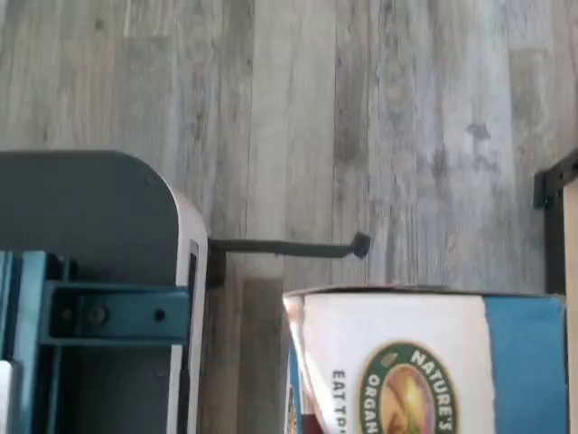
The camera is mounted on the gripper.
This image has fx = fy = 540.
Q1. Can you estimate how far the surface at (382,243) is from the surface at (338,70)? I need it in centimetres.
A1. Roughly 26.4 cm

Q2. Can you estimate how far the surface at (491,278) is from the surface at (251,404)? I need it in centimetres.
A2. Roughly 35.9 cm

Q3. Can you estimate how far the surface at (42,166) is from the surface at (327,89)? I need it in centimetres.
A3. Roughly 45.0 cm

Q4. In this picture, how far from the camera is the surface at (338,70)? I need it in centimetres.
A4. Roughly 80.4 cm

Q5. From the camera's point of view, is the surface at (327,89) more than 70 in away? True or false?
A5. False

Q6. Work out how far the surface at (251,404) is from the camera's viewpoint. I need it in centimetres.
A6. Roughly 72.1 cm

